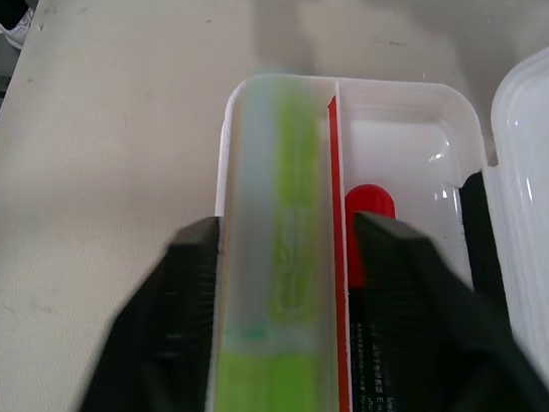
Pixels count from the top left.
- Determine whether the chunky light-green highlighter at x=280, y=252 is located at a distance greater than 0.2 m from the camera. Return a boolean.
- false
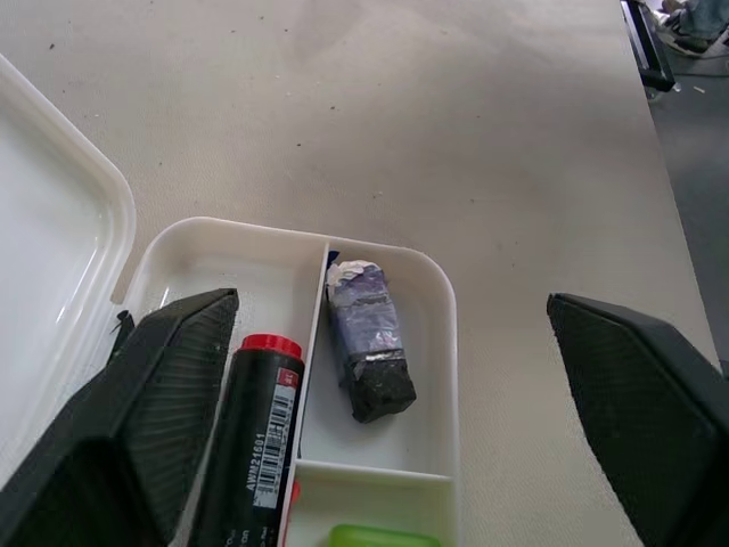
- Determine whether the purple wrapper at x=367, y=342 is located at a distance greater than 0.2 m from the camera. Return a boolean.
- false
